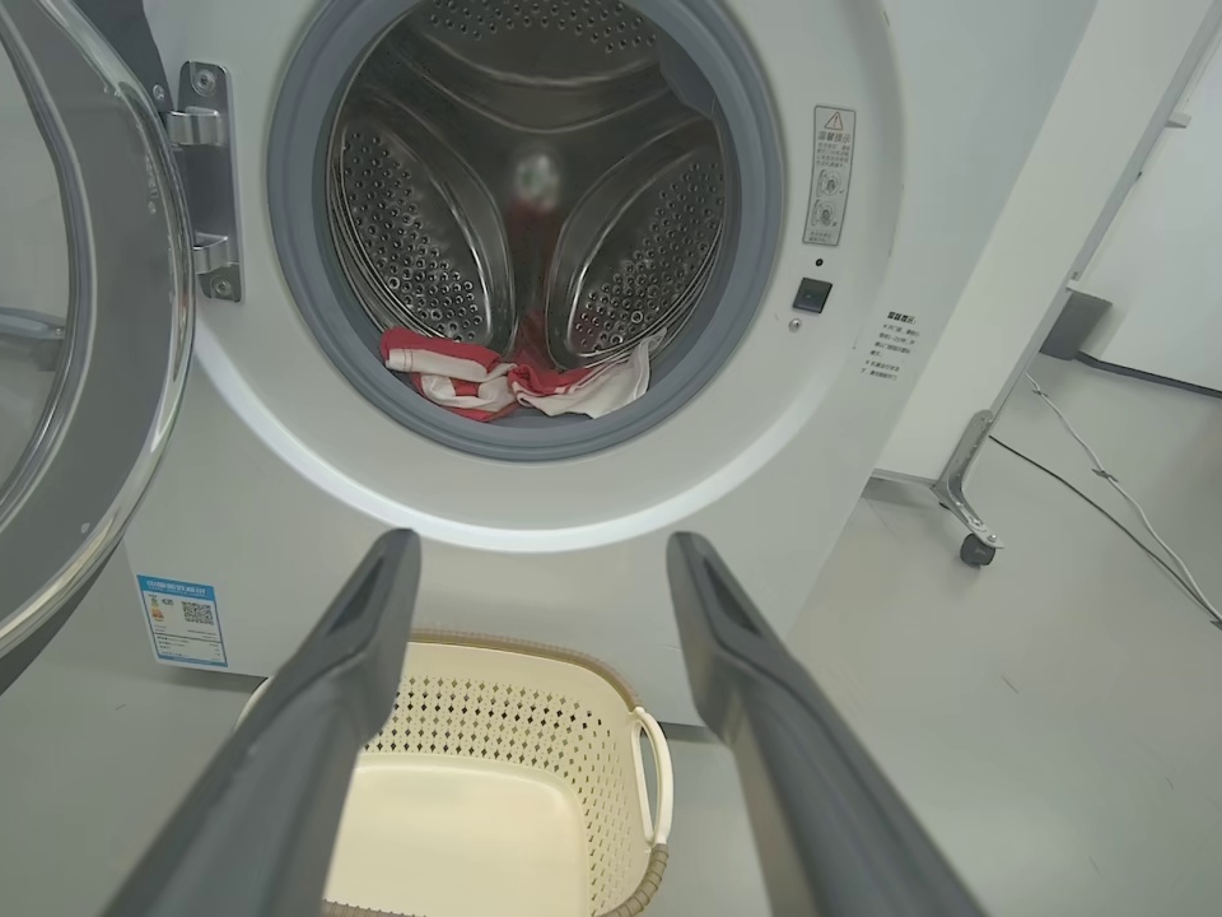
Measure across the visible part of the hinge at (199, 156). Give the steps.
Real size ~ 14.3 cm
Opposite edges: (193, 61), (209, 296)
Size in the image = sqrt((209 - 193)**2 + (296 - 61)**2) = 236 px
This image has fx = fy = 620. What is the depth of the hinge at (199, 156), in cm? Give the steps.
Distance from the camera = focal length * real size / size in the image = 620 * 14.3 / 236 = 37.6 cm
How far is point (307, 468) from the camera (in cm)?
50.1
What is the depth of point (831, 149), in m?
0.386
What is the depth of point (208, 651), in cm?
58.5
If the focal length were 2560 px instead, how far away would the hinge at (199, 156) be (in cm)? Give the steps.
Distance from the camera = focal length * real size / size in the image = 2560 * 14.3 / 236 = 155.1 cm
